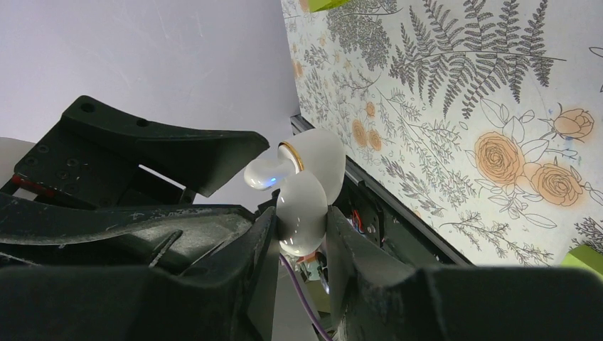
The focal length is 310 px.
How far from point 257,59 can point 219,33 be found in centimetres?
9.3

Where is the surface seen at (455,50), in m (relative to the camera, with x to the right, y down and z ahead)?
(0.110, -0.090, 0.222)

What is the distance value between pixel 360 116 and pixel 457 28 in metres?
0.193

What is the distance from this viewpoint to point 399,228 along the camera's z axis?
39.1cm

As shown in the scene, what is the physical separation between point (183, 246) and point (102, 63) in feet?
1.907

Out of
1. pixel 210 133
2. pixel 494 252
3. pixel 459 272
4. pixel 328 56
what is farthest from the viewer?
pixel 328 56

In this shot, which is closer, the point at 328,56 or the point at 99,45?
the point at 328,56

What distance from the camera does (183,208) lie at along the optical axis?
0.476 feet

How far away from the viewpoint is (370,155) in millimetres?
411

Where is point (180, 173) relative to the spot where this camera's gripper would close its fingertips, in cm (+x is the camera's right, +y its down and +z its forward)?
(-7.9, -1.8, 4.7)

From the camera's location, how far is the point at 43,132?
0.595m

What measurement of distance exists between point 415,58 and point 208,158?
0.644ft

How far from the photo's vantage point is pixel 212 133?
0.178 metres

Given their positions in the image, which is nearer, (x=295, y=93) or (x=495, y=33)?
(x=495, y=33)

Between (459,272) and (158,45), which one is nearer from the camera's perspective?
(459,272)

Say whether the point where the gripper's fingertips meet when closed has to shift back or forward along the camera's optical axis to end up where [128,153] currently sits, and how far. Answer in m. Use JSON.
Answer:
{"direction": "forward", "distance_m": 0.039}

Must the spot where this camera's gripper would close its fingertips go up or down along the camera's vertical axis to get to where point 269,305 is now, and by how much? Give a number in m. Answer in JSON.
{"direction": "down", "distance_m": 0.025}

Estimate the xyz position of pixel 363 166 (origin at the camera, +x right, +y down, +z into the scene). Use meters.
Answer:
(0.084, -0.011, 0.444)

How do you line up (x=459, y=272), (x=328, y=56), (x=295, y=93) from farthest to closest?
1. (x=295, y=93)
2. (x=328, y=56)
3. (x=459, y=272)

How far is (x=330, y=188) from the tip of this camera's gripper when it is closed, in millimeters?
18

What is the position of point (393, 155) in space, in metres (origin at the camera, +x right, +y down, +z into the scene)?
(0.102, -0.022, 0.353)

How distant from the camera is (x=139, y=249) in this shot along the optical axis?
161mm

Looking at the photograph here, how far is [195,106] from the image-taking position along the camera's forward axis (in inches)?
26.46

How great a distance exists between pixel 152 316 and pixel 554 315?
0.042 meters

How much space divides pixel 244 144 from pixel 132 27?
544mm

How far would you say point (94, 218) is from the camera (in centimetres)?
14.4

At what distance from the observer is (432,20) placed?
0.234 m
